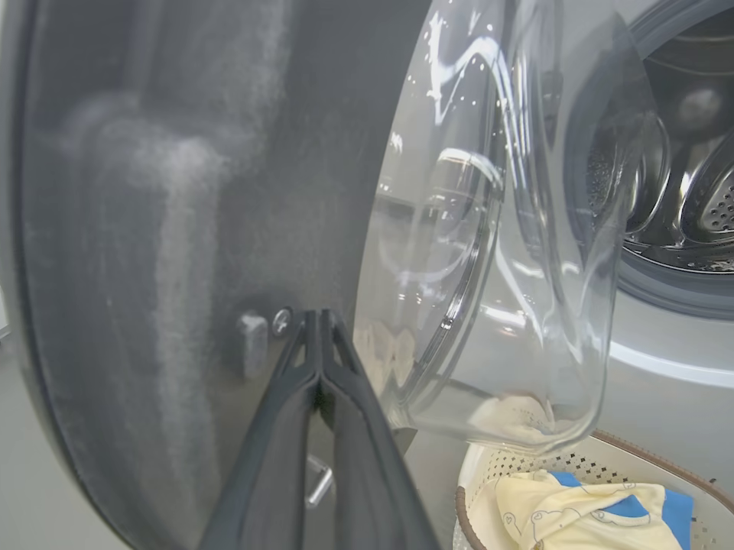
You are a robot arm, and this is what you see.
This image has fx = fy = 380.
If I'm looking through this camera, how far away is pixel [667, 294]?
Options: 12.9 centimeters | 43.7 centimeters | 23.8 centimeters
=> 43.7 centimeters
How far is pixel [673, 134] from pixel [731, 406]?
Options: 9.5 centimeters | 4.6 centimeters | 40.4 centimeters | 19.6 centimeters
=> 40.4 centimeters
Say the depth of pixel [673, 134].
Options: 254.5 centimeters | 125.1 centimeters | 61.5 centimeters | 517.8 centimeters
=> 61.5 centimeters
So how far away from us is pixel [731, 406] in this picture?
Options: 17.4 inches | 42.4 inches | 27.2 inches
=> 17.4 inches
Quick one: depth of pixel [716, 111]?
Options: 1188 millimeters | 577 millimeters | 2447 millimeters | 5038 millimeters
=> 577 millimeters
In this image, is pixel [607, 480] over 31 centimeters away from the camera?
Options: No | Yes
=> Yes
